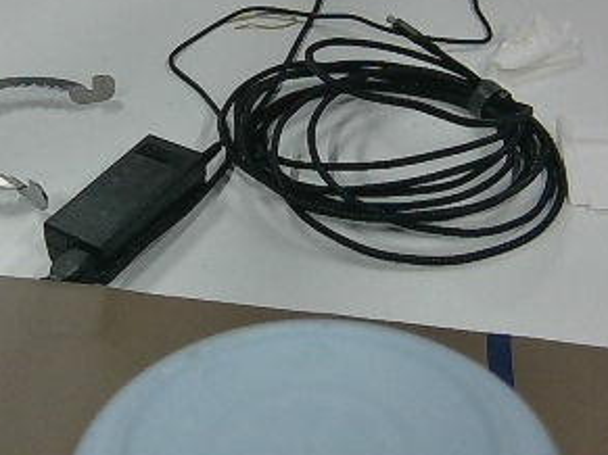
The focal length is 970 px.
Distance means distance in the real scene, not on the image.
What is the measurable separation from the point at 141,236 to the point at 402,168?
181 mm

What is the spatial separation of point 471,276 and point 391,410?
456 mm

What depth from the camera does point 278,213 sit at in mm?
611

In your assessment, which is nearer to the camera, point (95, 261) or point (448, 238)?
point (95, 261)

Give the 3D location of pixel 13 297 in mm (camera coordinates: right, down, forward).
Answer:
(-133, 32, 440)

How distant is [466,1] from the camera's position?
0.831 meters

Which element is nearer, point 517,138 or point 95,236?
point 95,236

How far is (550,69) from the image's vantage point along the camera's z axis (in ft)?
2.442

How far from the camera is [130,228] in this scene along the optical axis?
0.556 m

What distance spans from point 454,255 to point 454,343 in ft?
0.537

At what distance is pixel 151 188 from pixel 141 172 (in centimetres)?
1.9

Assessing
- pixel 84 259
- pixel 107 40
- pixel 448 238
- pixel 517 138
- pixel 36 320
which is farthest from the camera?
pixel 107 40

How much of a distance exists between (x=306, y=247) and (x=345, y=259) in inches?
1.00

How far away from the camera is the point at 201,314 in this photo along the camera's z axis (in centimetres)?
43.6

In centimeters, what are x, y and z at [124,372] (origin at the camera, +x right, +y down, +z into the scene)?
(-7.6, 6.1, 41.0)

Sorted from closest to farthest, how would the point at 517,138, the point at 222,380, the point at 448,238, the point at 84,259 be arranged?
the point at 222,380 < the point at 84,259 < the point at 448,238 < the point at 517,138

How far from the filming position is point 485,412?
126 millimetres

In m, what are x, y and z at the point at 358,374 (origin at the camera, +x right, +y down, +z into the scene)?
(0.007, 0.020, 0.131)

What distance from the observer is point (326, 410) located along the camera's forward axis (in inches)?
4.93

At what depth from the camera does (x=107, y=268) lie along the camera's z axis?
54.8 cm

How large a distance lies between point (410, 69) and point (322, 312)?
9.51 inches

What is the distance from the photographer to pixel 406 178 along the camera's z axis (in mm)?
630
